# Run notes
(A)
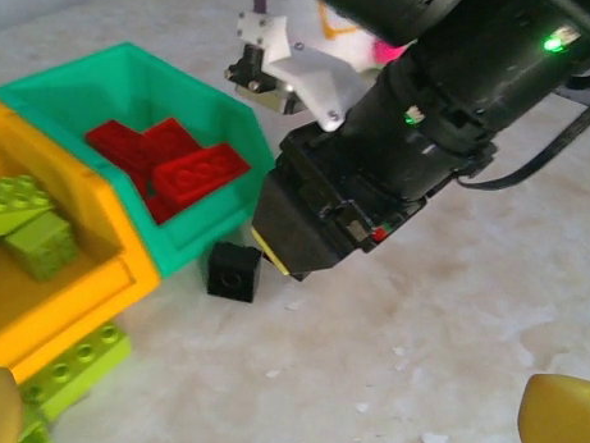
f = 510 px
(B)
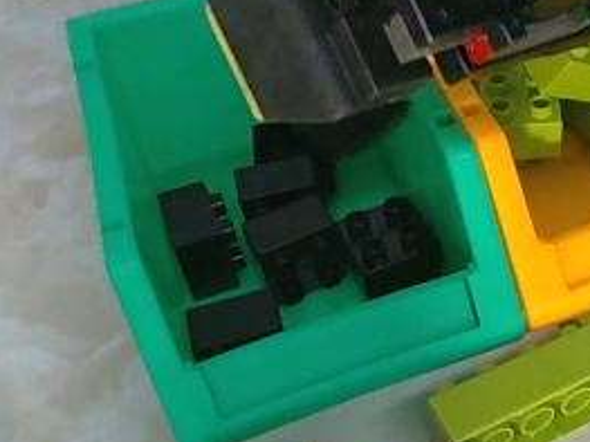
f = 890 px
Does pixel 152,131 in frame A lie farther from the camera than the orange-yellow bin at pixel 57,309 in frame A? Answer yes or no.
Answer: yes
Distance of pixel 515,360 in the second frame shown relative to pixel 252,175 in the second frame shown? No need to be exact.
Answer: about 13cm
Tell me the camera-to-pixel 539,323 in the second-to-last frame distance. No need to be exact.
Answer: about 35cm
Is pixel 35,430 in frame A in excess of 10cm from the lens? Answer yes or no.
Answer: yes
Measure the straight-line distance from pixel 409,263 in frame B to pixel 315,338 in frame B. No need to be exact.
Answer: about 6cm
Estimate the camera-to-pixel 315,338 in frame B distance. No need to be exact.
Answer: about 29cm
